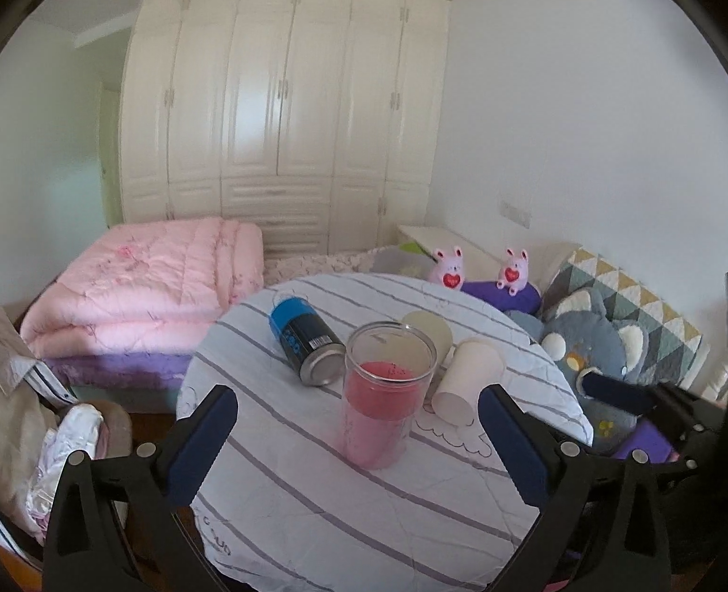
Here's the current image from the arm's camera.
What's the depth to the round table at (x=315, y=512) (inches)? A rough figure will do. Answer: 8 inches
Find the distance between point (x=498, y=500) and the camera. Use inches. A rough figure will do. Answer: 8 inches
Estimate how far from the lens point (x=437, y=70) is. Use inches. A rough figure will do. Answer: 67 inches
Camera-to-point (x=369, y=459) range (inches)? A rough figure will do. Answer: 9 inches
